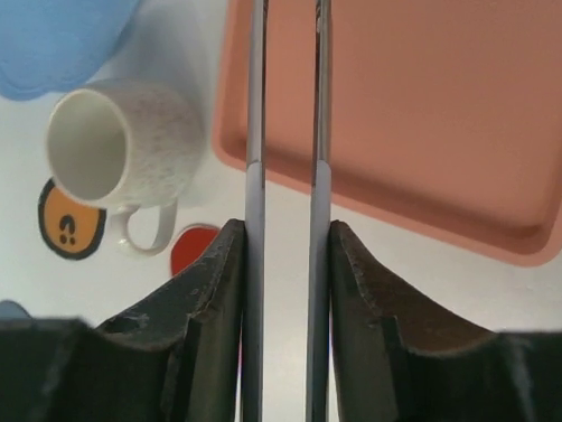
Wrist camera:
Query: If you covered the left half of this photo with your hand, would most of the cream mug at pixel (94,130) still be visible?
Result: no
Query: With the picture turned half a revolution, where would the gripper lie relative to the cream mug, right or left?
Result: left
